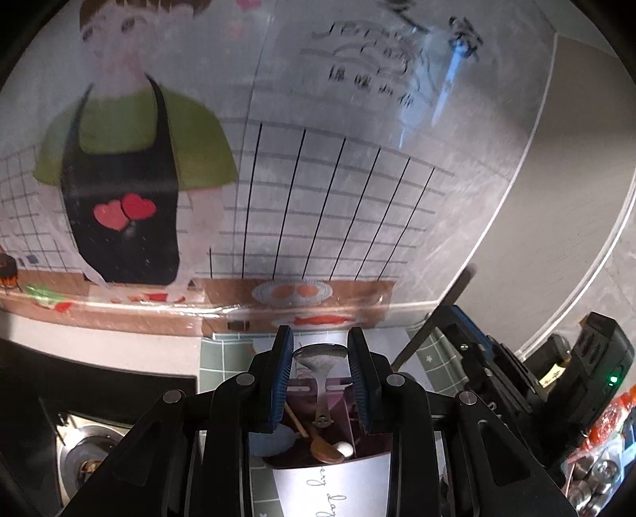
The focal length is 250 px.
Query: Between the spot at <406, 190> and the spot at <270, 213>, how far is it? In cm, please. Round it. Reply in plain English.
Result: The vector from the spot at <270, 213> to the spot at <406, 190> has a length of 16 cm.
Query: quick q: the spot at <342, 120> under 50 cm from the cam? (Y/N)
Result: Y
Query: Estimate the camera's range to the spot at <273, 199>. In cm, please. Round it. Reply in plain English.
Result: In camera coordinates, the spot at <273, 199> has a depth of 24 cm.
